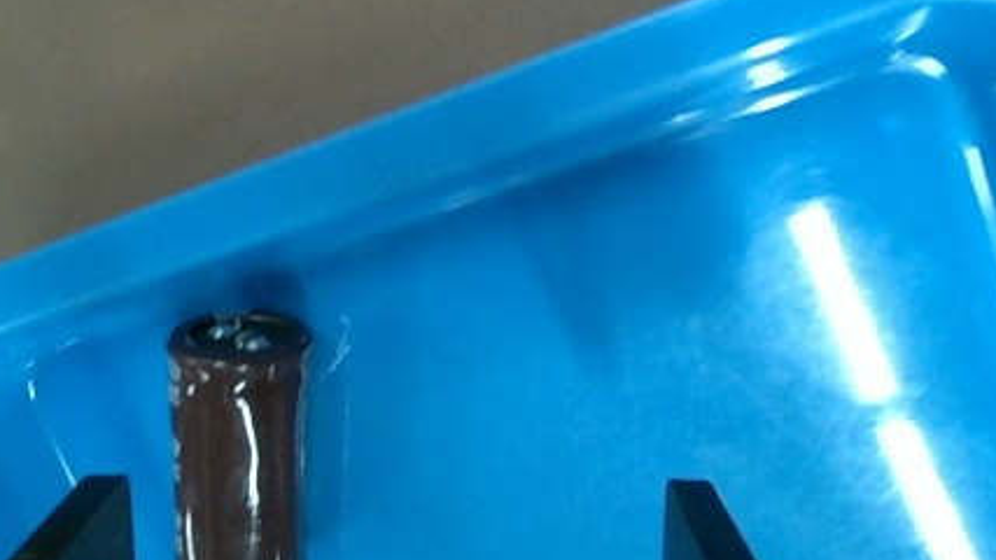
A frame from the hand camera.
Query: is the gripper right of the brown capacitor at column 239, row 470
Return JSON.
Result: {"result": true}
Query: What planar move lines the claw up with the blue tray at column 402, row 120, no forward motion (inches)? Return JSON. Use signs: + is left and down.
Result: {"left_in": -0.1, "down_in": -2.9}
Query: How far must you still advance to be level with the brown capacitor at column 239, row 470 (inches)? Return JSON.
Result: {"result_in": 0.7}
